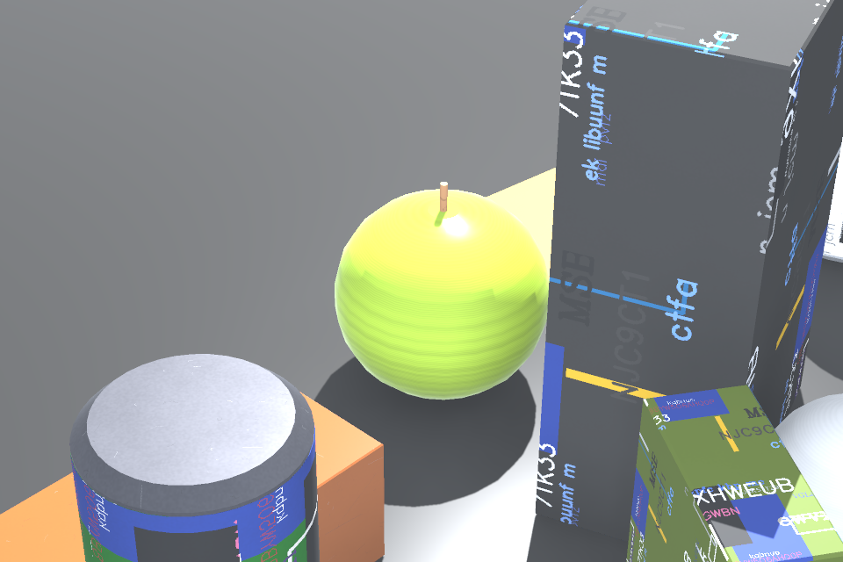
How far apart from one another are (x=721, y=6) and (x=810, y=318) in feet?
0.52

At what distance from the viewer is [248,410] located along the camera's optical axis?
374 mm

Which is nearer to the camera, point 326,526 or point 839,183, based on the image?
point 326,526

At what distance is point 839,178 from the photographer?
0.64 m

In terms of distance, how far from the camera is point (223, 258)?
0.66 meters

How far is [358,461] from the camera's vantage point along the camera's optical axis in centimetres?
49.7

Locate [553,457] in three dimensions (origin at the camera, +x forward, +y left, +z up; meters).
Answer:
(0.528, -0.041, -0.054)

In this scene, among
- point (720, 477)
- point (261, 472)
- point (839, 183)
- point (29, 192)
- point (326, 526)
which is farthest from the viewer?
point (29, 192)

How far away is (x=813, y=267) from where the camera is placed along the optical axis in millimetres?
553

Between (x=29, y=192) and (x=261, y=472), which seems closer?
(x=261, y=472)

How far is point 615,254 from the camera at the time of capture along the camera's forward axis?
0.48 meters

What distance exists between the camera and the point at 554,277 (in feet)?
1.61

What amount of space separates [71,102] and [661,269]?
37.3cm

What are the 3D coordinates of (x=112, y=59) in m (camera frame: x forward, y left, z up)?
(0.798, 0.144, 0.103)

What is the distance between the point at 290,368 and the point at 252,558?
0.795 feet

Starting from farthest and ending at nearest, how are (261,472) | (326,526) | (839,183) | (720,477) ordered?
(839,183), (326,526), (720,477), (261,472)

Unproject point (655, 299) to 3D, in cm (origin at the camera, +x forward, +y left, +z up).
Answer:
(48.0, -6.5, -0.5)

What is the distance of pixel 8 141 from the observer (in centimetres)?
73.5

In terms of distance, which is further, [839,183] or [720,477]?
[839,183]

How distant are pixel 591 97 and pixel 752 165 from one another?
0.151ft

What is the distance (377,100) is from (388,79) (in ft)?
0.07

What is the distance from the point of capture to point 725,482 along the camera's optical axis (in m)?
0.42

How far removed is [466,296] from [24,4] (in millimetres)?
389
